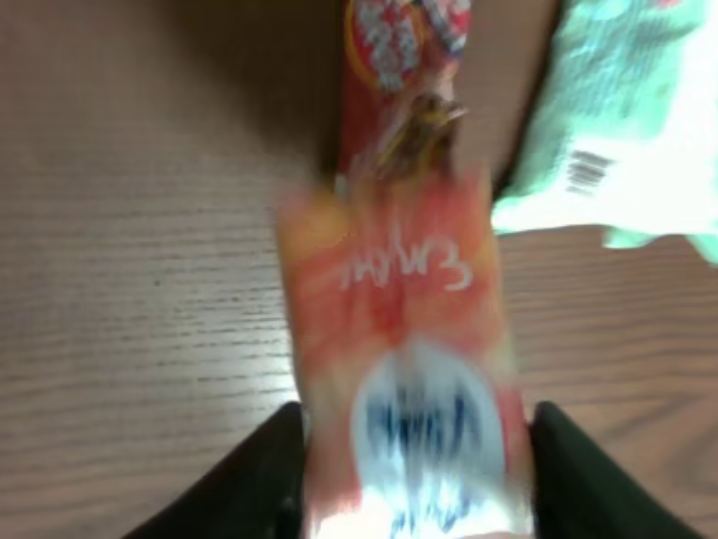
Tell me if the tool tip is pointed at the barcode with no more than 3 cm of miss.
No
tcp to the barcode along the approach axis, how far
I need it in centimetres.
Something like 8.6 cm.
